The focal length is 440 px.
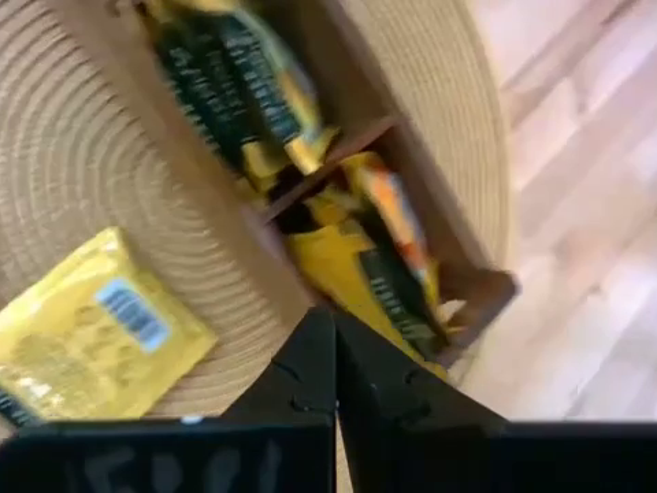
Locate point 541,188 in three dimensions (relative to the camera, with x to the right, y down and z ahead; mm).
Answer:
(131, -36, 283)

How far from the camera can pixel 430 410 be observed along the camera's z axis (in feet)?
0.203

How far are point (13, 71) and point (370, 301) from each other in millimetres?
156

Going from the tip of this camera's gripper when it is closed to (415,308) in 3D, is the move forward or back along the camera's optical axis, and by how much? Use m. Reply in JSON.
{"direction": "forward", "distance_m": 0.049}

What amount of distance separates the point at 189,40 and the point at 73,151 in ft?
0.257

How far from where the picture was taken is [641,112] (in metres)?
0.326

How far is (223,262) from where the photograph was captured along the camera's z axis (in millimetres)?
194

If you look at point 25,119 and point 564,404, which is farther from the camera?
point 564,404

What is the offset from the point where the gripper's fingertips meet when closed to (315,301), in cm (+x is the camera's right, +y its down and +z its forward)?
(-0.7, -0.1, 4.6)

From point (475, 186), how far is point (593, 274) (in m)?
0.117

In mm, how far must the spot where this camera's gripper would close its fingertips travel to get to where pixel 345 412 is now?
27

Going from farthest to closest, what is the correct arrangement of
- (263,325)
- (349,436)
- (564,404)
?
1. (564,404)
2. (263,325)
3. (349,436)

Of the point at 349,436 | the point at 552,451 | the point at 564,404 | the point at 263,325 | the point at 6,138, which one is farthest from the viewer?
the point at 564,404

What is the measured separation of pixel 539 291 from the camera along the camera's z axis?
0.927ft

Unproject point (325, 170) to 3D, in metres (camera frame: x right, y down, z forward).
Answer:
(-0.002, -0.027, 0.156)

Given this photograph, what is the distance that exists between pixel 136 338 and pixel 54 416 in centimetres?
4.1

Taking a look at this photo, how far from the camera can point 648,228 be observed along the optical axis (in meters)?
0.331

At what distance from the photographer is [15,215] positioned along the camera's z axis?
156 mm

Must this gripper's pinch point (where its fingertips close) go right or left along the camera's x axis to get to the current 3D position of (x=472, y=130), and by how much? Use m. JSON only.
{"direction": "right", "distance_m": 0.079}

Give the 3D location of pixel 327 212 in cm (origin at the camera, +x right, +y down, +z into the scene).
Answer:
(-0.1, -1.1, 15.0)

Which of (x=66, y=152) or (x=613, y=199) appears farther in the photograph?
(x=613, y=199)

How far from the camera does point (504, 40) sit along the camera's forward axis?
268 millimetres

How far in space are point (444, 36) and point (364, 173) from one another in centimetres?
13.1

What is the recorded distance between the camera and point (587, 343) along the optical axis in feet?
0.992

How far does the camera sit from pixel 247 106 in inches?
5.21

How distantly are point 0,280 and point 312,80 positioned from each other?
146 mm
